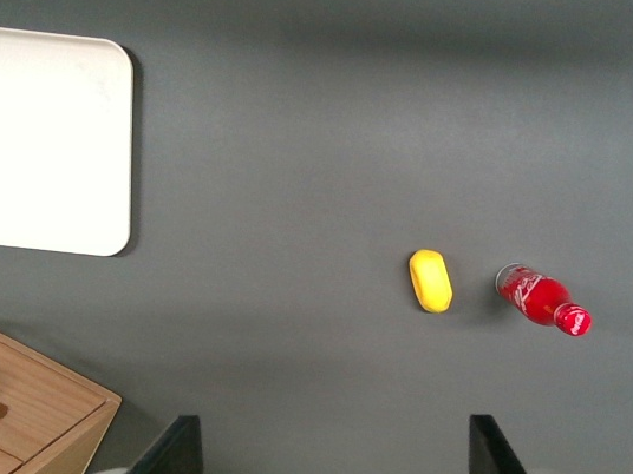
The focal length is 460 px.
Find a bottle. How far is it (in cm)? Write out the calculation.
Pixel: (540, 297)
Endpoints: (533, 321), (554, 280)
Apparent size = sqrt((554 - 533)^2 + (321 - 280)^2) = 46 px
Physical size: about 4.9 cm
Depth = focal length * physical size / apparent size = 460 * 4.9 / 46 = 49.0 cm
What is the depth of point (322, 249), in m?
0.584
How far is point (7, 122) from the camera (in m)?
0.555
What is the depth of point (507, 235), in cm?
58.2
